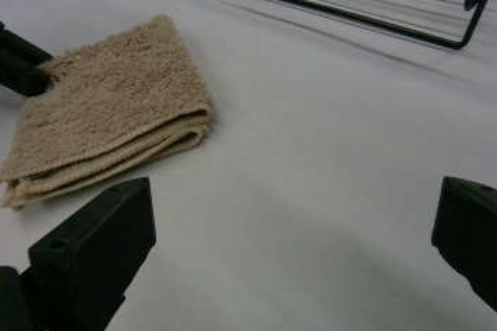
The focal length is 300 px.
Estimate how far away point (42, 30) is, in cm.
30.9
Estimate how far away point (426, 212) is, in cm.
14.0
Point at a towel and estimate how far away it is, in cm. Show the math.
Position in the image: (120, 115)
Endpoints: (11, 147), (199, 72)
Size in pixels = √((199 − 11)² + (147 − 72)²) = 202 px
Real size ≈ 12.4 cm
Distance from the camera = focal length × real size ÷ size in pixels = 300 × 12.4 ÷ 202 = 18.4 cm
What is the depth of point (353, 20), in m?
0.232
